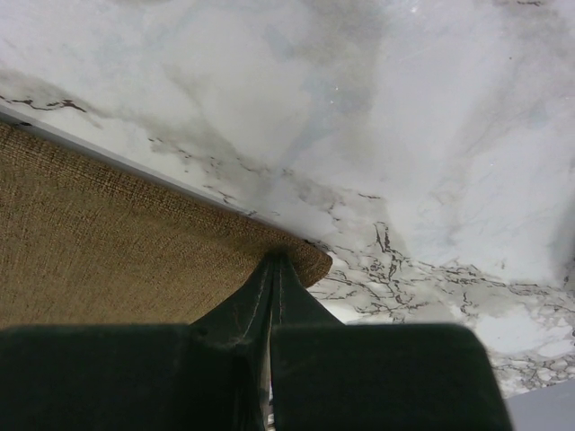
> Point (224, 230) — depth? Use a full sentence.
Measured from the camera, point (224, 230) is 13.4 centimeters away.
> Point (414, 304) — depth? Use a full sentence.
Measured from the camera, point (414, 304) is 18.8 centimeters away.
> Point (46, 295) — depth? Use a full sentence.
Measured from the camera, point (46, 295) is 16.3 centimeters away.
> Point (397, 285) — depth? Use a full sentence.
Measured from the camera, point (397, 285) is 17.2 centimeters away.
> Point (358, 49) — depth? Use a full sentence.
Measured from the camera, point (358, 49) is 8.7 centimeters away.
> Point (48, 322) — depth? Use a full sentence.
Measured from the camera, point (48, 322) is 18.2 centimeters away.
